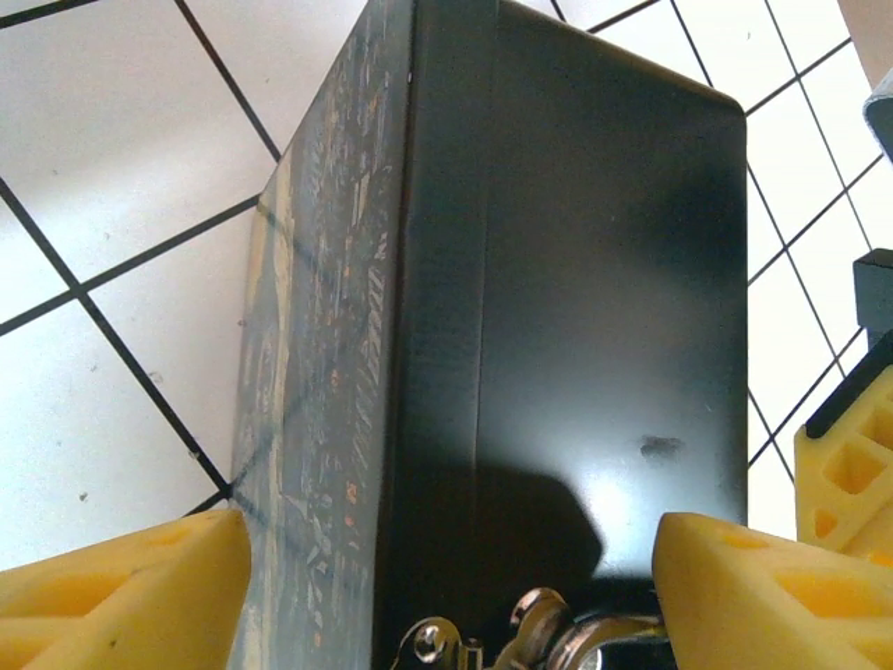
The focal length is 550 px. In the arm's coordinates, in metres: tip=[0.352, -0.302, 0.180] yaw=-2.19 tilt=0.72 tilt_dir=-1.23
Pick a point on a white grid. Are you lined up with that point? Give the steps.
White grid: pixel (149, 112)
Going straight down, the gripper lands at: (452, 539)
Offset right in the picture ≈ -0.058 m
Offset up in the picture ≈ 0.143 m
Picture right, in the arm's axes = (cos(yaw), sin(yaw)) = (cos(-2.19), sin(-2.19)) = (-0.580, -0.814)
Picture up, in the arm's axes = (-sin(yaw), cos(yaw)) = (0.814, -0.580)
Move = offset right × picture right + offset up × picture up = -0.058 × (-0.580, -0.814) + 0.143 × (0.814, -0.580) = (0.150, -0.036) m
Goal = tip + move = (0.352, -0.302) + (0.150, -0.036) = (0.502, -0.338) m
Distance to move = √(0.150² + (-0.036)²) = 0.154 m
Lined up (within 0.02 m)? 0.154 ≥ 0.02, so no
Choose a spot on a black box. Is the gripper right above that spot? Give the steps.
Black box: pixel (494, 352)
Going straight down, the gripper lands at: (452, 539)
Offset right in the picture ≈ 0.003 m
Offset up in the picture ≈ 0.032 m
Picture right, in the arm's axes = (cos(yaw), sin(yaw)) = (cos(-2.19), sin(-2.19)) = (-0.580, -0.814)
Picture up, in the arm's axes = (-sin(yaw), cos(yaw)) = (0.814, -0.580)
Move = offset right × picture right + offset up × picture up = 0.003 × (-0.580, -0.814) + 0.032 × (0.814, -0.580) = (0.024, -0.021) m
Goal = tip + move = (0.352, -0.302) + (0.024, -0.021) = (0.376, -0.323) m
Distance to move = √(0.024² + (-0.021)²) = 0.032 m
Lined up (within 0.02 m)? 0.032 ≥ 0.02, so no
